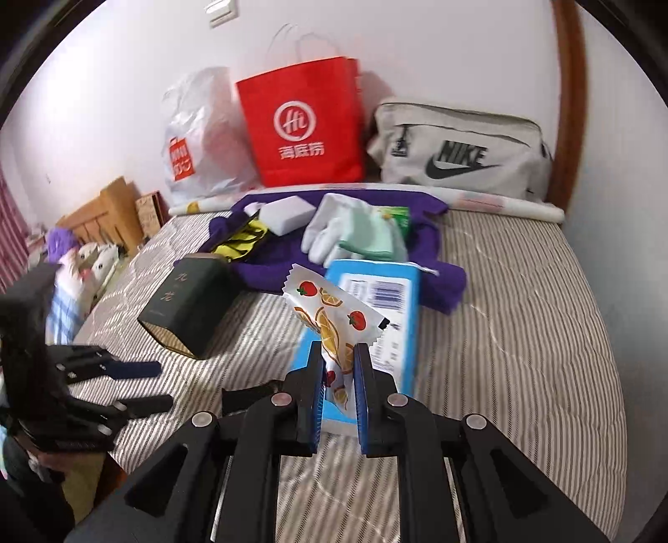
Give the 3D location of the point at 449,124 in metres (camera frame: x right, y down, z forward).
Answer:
(0.196, -0.284, 0.362)

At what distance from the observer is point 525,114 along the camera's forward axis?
0.373m

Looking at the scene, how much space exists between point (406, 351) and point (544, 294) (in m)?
0.240

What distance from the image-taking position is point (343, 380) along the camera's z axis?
0.376 feet

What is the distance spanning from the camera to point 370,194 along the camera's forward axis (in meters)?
0.412

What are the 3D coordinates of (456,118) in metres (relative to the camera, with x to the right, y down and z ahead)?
(0.211, -0.298, 0.357)

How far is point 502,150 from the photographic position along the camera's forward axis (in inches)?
13.54

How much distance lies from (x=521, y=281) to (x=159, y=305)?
0.454 metres

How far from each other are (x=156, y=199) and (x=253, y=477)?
1.054 metres

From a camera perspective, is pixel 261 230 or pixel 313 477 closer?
pixel 313 477

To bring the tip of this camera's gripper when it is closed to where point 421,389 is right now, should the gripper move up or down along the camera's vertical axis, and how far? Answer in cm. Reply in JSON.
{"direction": "down", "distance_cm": 6.0}

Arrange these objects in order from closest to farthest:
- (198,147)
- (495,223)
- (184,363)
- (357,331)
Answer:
(357,331)
(184,363)
(495,223)
(198,147)

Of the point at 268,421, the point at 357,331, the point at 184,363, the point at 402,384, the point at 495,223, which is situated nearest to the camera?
the point at 268,421

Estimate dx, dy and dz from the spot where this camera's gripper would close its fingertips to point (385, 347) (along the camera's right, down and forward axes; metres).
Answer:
(0.033, 0.010, 0.054)

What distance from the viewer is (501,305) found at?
26.3cm

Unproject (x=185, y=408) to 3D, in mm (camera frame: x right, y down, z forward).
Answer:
(-168, 135, 220)

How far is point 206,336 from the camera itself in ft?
0.899

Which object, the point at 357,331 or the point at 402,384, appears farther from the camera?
the point at 402,384

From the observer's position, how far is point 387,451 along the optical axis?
6.2cm

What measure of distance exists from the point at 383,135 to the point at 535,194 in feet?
1.239

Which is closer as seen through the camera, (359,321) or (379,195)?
(359,321)

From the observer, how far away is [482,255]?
326mm

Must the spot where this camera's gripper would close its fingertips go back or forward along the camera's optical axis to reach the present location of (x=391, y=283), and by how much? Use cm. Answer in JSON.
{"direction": "forward", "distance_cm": 9.8}

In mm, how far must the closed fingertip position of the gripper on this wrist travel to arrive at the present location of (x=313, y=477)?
132

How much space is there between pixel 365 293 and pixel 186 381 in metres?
0.225

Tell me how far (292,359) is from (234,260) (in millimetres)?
166

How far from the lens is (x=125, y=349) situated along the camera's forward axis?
0.282 metres
